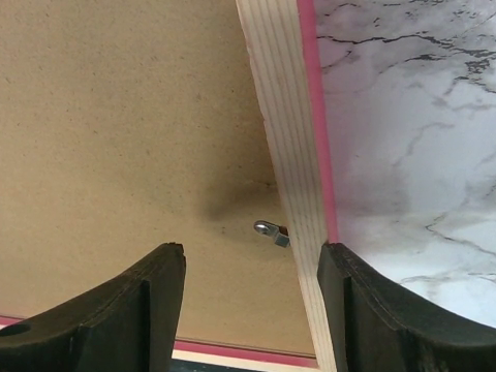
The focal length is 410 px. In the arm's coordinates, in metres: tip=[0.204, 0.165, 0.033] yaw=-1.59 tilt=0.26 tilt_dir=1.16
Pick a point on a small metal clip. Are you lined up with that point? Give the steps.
Small metal clip: at (265, 227)
Spot straight below the gripper: (263, 221)
Error right in the image ~ 0.001 m
Error up in the image ~ -0.003 m
Image right, in the arm's axes = (cos(yaw), sin(yaw)) = (cos(-1.59), sin(-1.59)) = (-0.019, -1.000)
Image up, in the arm's axes = (-sin(yaw), cos(yaw)) = (1.000, -0.019)
Move = error right * image right + error up * image up = 0.001 * (-0.019, -1.000) + (-0.003) * (1.000, -0.019) = (-0.003, -0.001) m
Goal = tip + move = (0.204, 0.165) + (-0.003, -0.001) = (0.201, 0.164) m
Distance to move = sqrt((-0.003)**2 + (-0.001)**2) = 0.003 m
Lined up (within 0.02 m)? 0.003 < 0.02, so yes
